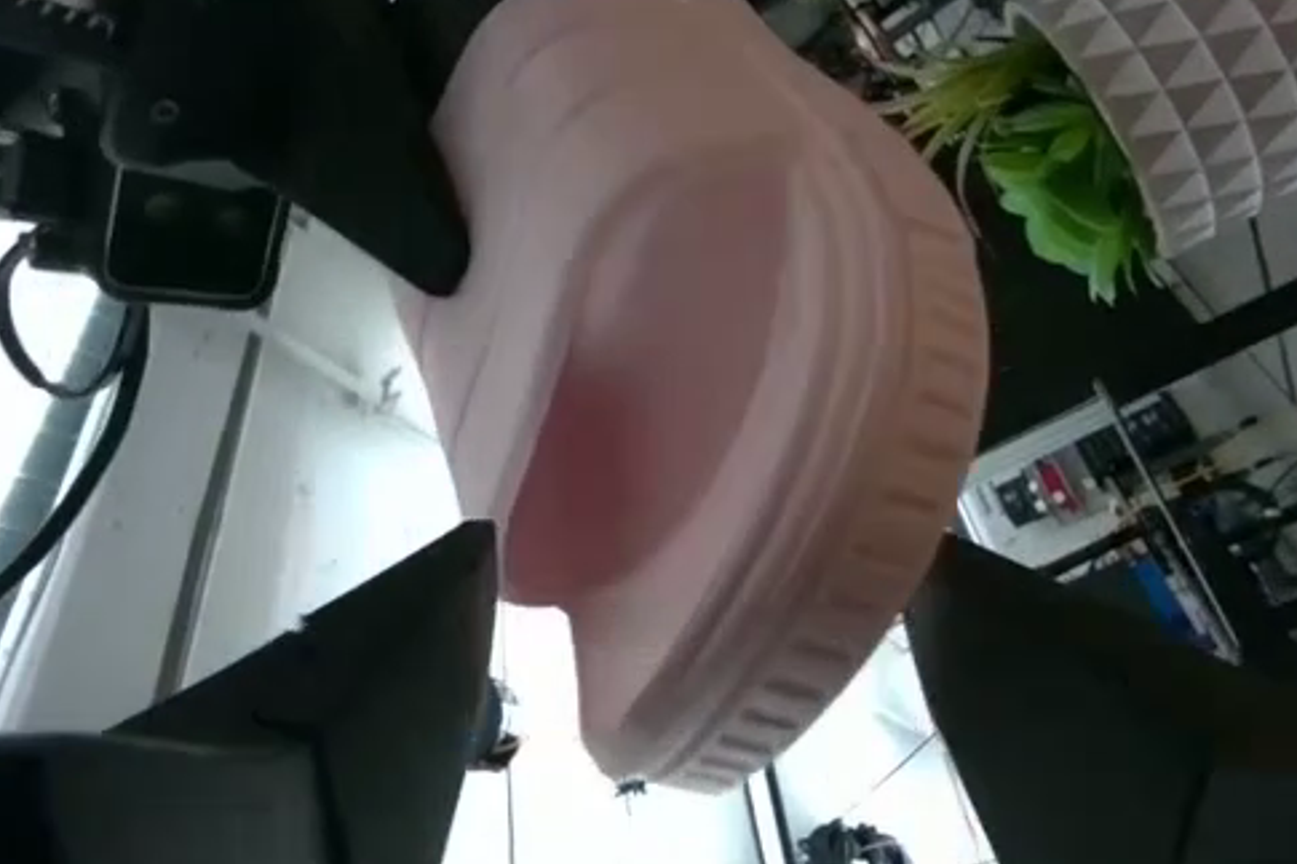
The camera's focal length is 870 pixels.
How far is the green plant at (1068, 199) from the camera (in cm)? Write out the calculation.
Actual size ≈ 12.4 cm
Edge pixels: (955, 60), (1132, 277)
Size in the image = √((1132 - 955)² + (277 - 60)²) = 280 px
Distance from the camera = focal length × actual size / size in the image = 870 × 12.4 / 280 = 38.5 cm
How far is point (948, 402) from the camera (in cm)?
9.6
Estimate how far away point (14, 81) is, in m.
0.183
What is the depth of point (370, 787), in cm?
6.7
